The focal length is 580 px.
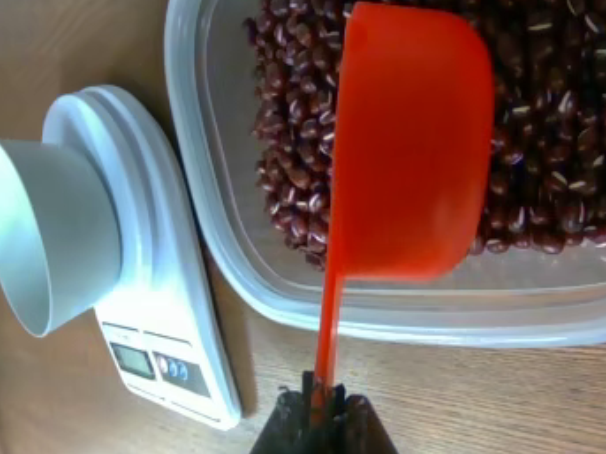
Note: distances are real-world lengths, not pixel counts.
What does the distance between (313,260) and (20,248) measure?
0.933ft

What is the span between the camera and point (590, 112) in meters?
0.12

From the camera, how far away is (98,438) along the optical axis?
1.984 feet

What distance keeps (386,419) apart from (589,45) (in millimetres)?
194

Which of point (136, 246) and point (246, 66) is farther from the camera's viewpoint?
point (136, 246)

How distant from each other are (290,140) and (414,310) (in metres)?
0.07

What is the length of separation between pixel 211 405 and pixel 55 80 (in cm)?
29.5

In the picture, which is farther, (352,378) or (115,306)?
(115,306)

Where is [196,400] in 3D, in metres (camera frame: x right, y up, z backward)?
(-0.066, -0.109, -0.367)

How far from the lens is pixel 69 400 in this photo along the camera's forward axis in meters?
0.65

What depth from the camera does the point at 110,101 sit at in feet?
1.14

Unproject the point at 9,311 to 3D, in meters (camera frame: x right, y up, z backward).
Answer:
(-0.383, -0.111, -0.772)

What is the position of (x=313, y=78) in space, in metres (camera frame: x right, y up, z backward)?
(0.003, 0.045, -0.174)

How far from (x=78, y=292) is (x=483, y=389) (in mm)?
225

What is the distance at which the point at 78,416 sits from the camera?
640 millimetres

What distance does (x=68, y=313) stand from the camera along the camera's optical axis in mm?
332

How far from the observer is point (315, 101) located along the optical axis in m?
0.17

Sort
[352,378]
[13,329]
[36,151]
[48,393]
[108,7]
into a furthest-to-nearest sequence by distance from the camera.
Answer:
[13,329]
[48,393]
[108,7]
[36,151]
[352,378]

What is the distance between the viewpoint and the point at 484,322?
0.408 ft

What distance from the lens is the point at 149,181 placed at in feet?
1.08

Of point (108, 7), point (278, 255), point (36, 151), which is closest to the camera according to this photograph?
point (278, 255)

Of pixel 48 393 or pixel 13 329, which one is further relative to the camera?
pixel 13 329

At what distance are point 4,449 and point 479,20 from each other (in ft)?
3.83
